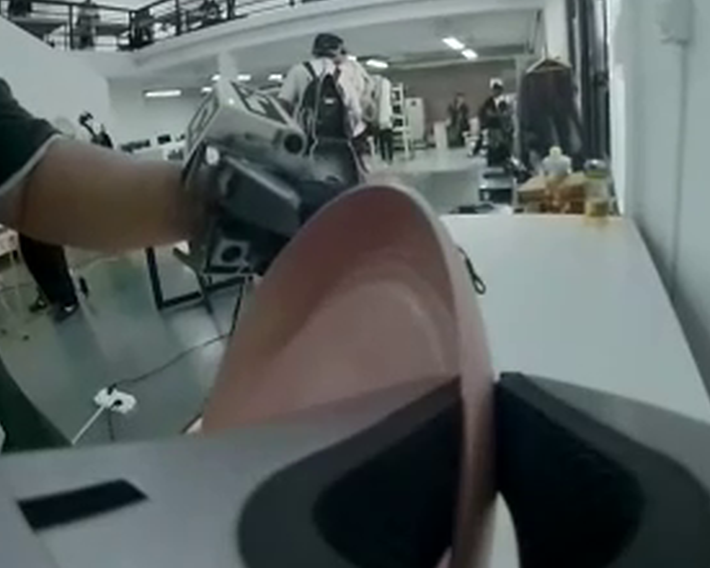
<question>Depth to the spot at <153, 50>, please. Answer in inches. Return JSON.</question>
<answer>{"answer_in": 242.0}</answer>
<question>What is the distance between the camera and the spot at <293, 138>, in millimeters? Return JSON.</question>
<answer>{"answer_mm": 344}</answer>
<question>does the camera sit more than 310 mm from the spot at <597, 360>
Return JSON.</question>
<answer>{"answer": true}</answer>
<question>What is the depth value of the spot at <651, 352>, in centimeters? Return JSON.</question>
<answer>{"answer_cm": 43.7}</answer>
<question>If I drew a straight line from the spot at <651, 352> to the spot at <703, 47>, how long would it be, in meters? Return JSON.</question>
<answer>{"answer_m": 0.519}</answer>
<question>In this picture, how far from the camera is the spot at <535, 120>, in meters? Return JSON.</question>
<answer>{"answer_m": 3.087}</answer>
